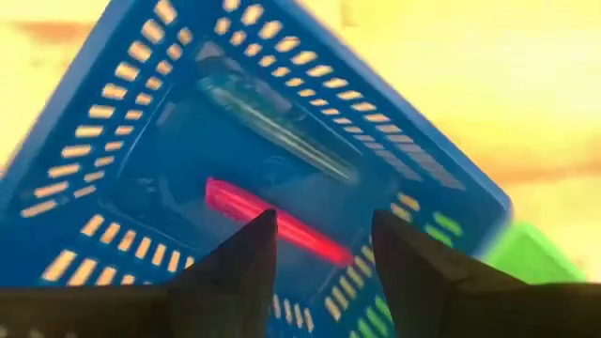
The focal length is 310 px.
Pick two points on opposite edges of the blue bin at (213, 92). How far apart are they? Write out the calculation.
Actual span ≈ 16.1 cm
Edges: (37, 122), (509, 210)
Span in pixels = √((509 − 37)² + (210 − 122)²) = 480 px
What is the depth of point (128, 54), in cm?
8.8
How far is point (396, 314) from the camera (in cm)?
8.6
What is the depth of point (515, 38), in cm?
18.0
